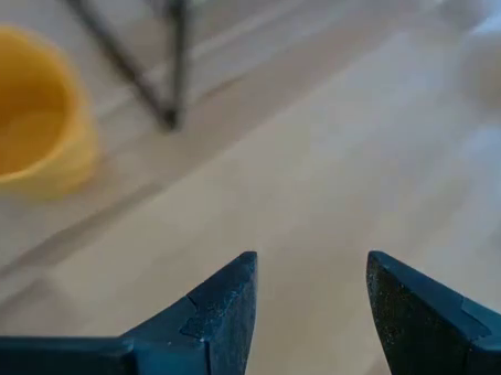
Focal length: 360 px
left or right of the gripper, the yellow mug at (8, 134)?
Left, that's it.

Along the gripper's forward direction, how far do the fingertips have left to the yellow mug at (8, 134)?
The yellow mug at (8, 134) is 17 cm ahead.

